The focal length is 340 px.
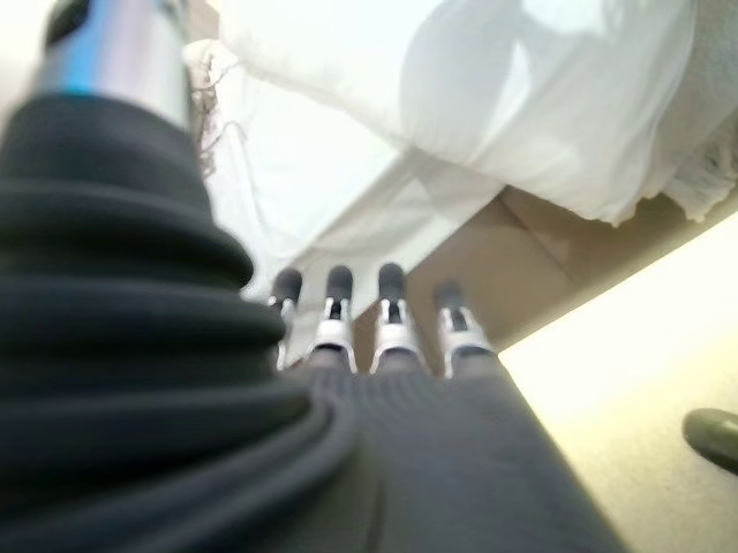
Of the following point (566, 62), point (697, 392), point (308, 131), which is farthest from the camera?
point (308, 131)

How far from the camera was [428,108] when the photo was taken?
364 millimetres

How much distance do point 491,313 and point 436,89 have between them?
11.25 inches

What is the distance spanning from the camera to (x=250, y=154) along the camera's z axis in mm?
744

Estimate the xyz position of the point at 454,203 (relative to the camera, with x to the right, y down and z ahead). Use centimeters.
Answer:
(16.5, -10.6, 49.3)

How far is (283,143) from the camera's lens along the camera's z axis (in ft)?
2.140

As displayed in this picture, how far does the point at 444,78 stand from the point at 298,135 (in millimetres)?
328

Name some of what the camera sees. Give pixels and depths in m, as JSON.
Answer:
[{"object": "hanging white sheet", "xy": [495, 104], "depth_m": 0.325}]

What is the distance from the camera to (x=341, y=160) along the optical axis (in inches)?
19.58

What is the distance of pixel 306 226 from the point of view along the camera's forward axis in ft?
1.722

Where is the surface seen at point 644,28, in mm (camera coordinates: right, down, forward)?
(251, -205, 277)

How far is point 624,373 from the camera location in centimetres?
47.2

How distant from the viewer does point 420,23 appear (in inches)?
14.43

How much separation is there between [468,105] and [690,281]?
1.318 feet

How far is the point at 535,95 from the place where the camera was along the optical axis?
308 mm

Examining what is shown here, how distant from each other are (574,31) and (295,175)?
0.397m

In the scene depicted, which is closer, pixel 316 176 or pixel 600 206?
pixel 600 206
